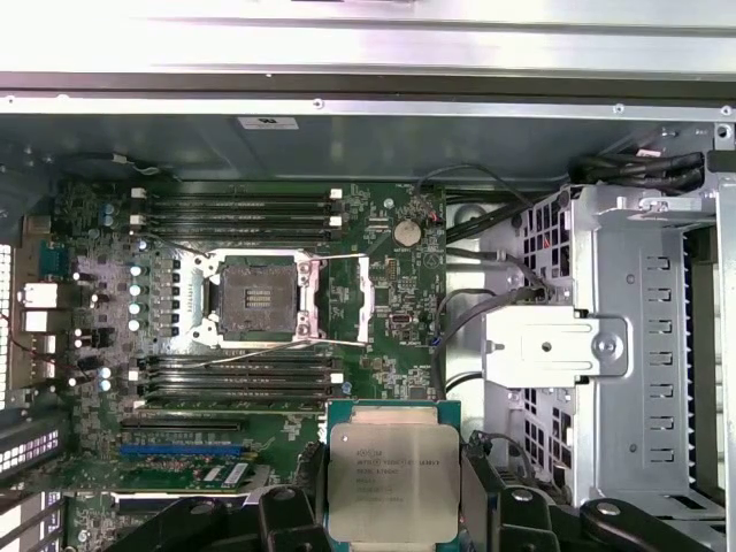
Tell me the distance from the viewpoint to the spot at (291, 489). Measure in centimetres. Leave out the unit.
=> 11.1
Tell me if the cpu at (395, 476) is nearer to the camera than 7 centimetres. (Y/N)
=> N
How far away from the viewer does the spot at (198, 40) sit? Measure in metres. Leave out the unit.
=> 0.375
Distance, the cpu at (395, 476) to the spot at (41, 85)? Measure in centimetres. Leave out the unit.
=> 22.5
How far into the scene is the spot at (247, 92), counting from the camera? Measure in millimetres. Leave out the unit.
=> 205
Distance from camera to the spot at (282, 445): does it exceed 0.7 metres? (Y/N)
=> N
